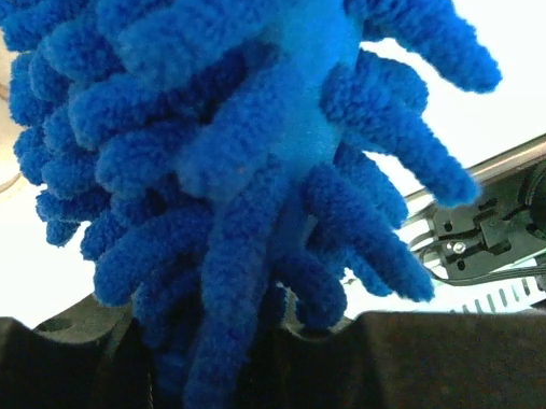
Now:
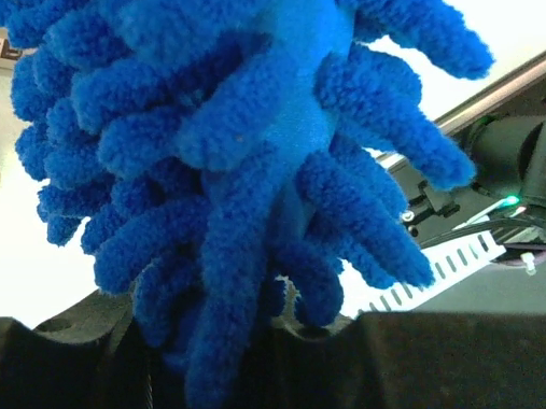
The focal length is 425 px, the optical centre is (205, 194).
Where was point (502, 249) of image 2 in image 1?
[543, 294]
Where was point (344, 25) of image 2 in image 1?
moved
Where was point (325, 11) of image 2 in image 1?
moved
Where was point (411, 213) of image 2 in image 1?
[463, 245]
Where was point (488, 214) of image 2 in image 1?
[535, 258]
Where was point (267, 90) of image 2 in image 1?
moved
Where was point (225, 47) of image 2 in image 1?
moved
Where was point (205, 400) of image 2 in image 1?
moved
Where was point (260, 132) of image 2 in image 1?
moved
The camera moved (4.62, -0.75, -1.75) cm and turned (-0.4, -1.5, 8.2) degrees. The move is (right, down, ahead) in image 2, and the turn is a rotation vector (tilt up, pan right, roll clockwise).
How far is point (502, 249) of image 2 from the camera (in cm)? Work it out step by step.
Same point in image 1: (543, 294)
Lens distortion: small
Without the rotation = (543, 294) rotated by (0.4, 1.5, -8.2) degrees = (572, 242)
Parallax in x = 572 - 502 = 70 px
Pixels from centre = 572 - 205 = 367 px
Depth = (focal length * move right - pixels from centre * move ahead) / parallax = (425 * 4.62 - 367 * (-1.75)) / 70 = (1963.5 - (-642.25)) / 70 = 2605.75 / 70 = 37.2 cm
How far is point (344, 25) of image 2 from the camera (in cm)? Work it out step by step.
Same point in image 1: it moved, so can't triangulate
Estimated depth: about 7.4 cm
